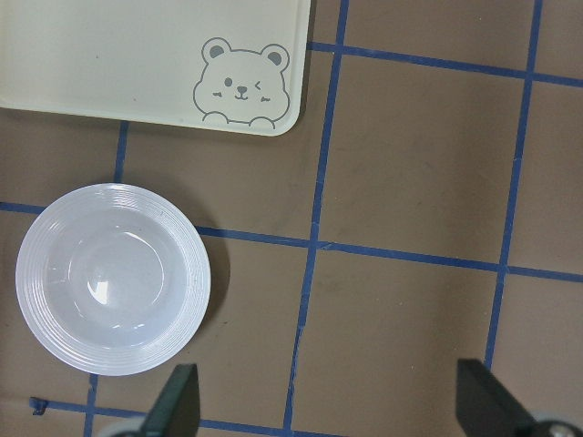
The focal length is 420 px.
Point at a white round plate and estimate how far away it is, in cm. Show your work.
Pixel: (114, 272)
Endpoints: (15, 279), (209, 279)
Apparent span = 209 - 15 = 194 px
Actual span ≈ 22.0 cm
Distance = focal length * actual span / apparent span = 420 * 22.0 / 194 = 47.6 cm
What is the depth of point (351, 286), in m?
0.518
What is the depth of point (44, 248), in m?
0.486
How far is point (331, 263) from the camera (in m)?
0.517
